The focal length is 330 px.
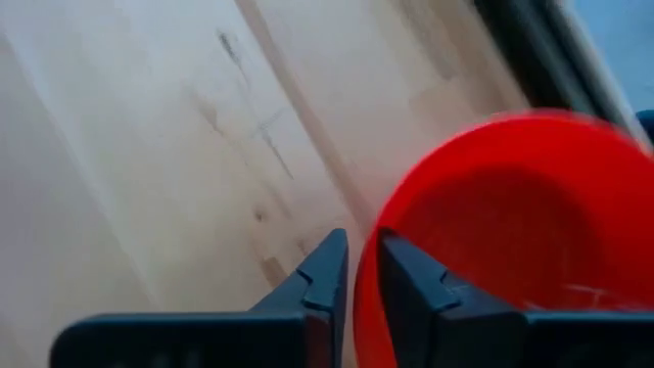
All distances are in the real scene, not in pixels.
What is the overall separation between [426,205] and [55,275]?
145 millimetres

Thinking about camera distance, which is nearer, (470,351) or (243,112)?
(470,351)

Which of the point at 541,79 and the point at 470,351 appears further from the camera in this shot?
the point at 541,79

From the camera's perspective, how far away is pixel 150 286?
131 millimetres

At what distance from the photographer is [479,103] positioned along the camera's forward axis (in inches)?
5.85

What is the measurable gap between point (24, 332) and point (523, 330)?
0.17 meters

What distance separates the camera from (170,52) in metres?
0.14

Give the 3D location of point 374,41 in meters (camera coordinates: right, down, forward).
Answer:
(0.018, -0.063, 0.144)

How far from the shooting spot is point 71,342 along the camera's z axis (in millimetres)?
35

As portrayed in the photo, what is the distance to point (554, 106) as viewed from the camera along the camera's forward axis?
5.61 inches

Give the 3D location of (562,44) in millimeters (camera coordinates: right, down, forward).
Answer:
(97, -60, 139)

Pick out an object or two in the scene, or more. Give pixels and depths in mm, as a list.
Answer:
- red mini bowl [511, 225]: 131 mm

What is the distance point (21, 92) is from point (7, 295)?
78 mm

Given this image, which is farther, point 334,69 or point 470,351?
point 334,69

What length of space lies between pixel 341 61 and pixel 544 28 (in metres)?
0.09

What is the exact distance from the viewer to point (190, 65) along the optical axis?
136mm

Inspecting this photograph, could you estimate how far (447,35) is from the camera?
0.15 meters

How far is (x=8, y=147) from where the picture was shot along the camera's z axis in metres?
0.13
